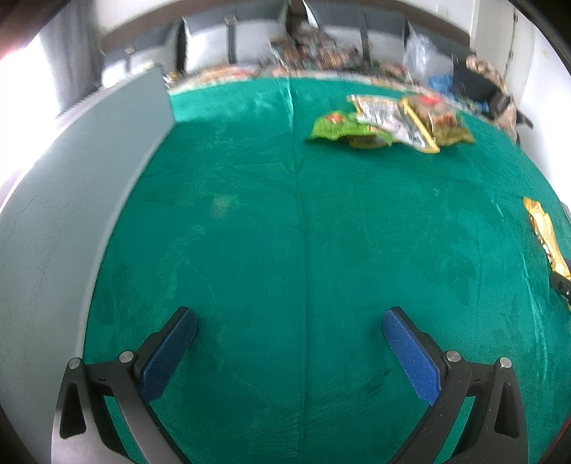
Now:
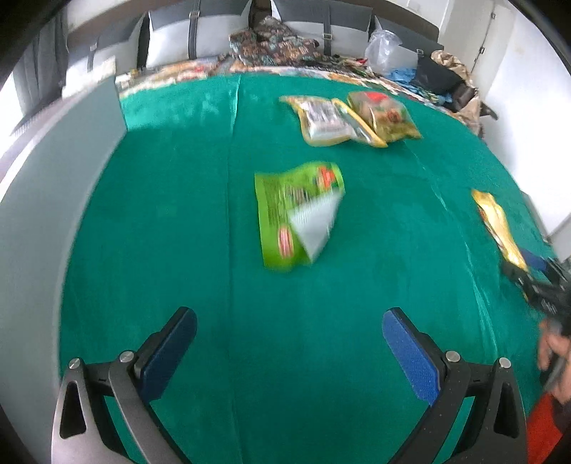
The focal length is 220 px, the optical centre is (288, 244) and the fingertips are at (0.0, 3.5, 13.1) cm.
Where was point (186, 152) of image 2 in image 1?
[242, 146]
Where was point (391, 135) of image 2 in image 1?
[448, 139]
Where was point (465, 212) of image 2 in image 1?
[519, 221]
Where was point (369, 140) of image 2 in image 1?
[424, 144]
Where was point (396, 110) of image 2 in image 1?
[451, 114]
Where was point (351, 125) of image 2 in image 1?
[408, 128]
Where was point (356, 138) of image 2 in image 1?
[408, 142]
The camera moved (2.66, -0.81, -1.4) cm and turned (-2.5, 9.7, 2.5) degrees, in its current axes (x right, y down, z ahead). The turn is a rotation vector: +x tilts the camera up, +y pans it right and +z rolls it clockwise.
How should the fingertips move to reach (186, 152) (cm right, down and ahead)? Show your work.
Same point in image 1: (242, 146)
Lens distortion: too large to triangulate
Depth ≈ 20.7 cm
Right of the camera ≈ -11.1 cm
Down from the camera ≈ -10.1 cm
Offset = (right, down, depth) - fingertips = (-11.1, -10.1, 20.7) - (0.0, 3.5, 13.1) = (-11.1, -13.6, 7.6) cm
Would the fingertips close on that exact spot? no
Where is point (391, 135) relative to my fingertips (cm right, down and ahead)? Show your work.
Same point in image 1: (448, 139)
Lens distortion: too large to triangulate
Depth ≈ 23.1 cm
Right of the camera ≈ 13.1 cm
Down from the camera ≈ -13.9 cm
Offset = (right, down, depth) - fingertips = (13.1, -13.9, 23.1) - (0.0, 3.5, 13.1) = (13.1, -17.4, 10.0) cm
Would the fingertips close on that exact spot? no
